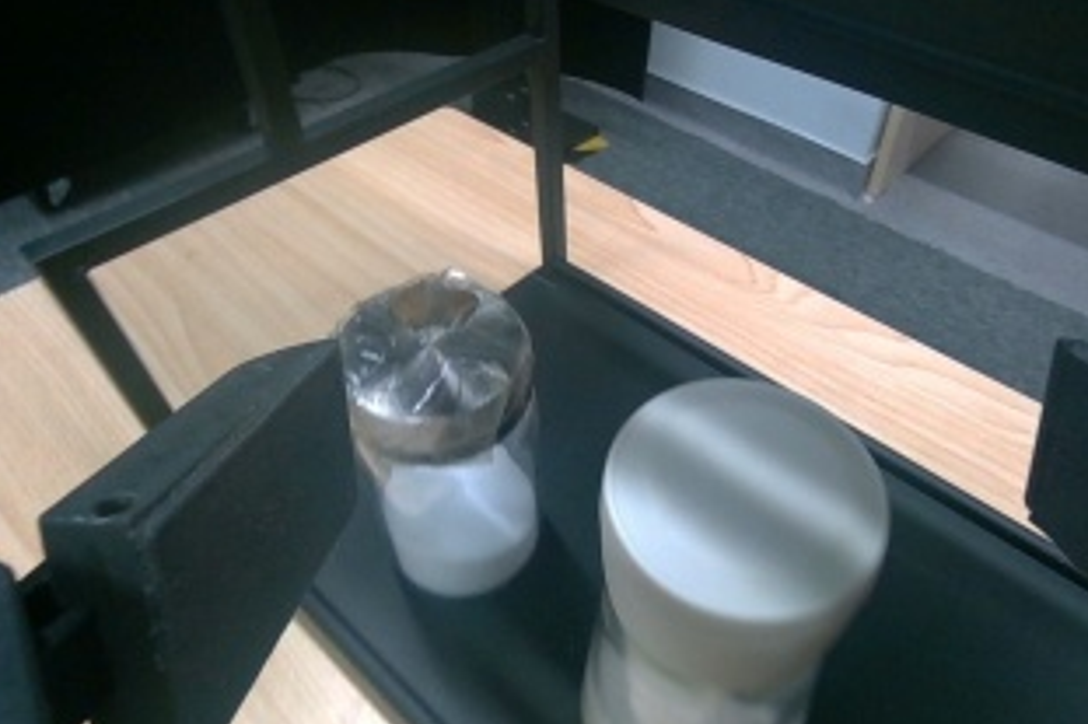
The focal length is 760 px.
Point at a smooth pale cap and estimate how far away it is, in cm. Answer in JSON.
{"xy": [743, 487], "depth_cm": 14.0}
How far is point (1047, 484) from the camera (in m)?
0.092
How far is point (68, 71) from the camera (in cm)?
132.0
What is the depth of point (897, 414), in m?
0.355
